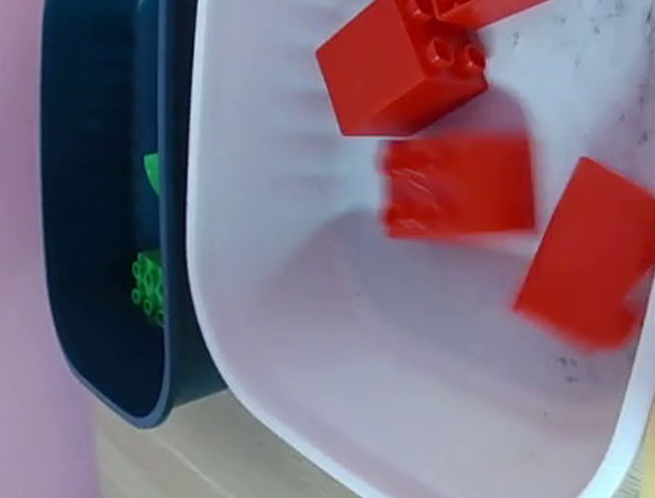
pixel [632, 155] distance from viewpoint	0.17 meters.
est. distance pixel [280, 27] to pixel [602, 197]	0.12 meters.
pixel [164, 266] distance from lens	0.24 meters.
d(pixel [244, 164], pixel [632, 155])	0.13 meters.
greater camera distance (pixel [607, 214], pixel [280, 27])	Pixel [280, 27].
